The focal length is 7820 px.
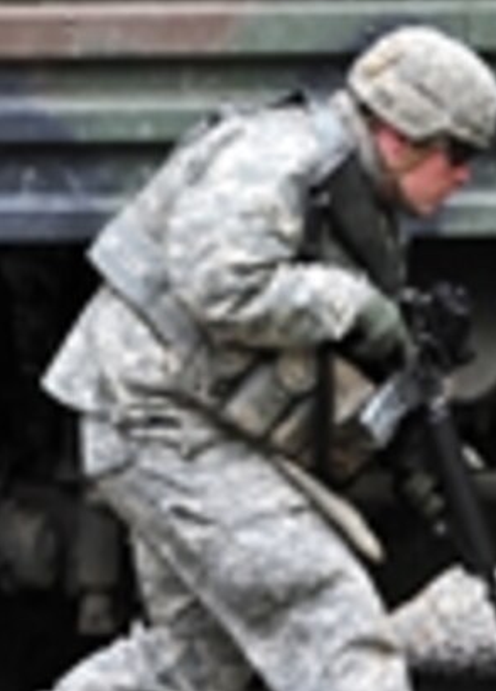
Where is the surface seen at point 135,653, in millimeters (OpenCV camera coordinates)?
(-159, 436, 11072)

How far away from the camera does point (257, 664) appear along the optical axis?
10.8 meters

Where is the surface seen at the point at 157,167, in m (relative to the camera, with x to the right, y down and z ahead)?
(-0.12, -0.24, 10.73)

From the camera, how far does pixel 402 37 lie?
33.9ft

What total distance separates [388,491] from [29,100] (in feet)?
3.23

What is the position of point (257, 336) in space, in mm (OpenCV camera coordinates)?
(12, -12, 10439)

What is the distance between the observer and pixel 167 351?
35.1ft

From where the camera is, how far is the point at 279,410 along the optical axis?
35.0 ft

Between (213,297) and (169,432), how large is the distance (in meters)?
0.43

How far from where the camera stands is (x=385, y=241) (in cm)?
1063

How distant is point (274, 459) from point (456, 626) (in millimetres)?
5511

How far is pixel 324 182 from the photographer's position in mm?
10505

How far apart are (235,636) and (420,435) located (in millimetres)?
379

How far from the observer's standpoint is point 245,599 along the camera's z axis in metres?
10.7

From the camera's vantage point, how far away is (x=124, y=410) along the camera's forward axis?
10.7 meters

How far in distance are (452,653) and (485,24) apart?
513 centimetres

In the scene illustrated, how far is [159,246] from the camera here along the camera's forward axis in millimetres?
10579

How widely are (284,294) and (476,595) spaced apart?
6.94 metres
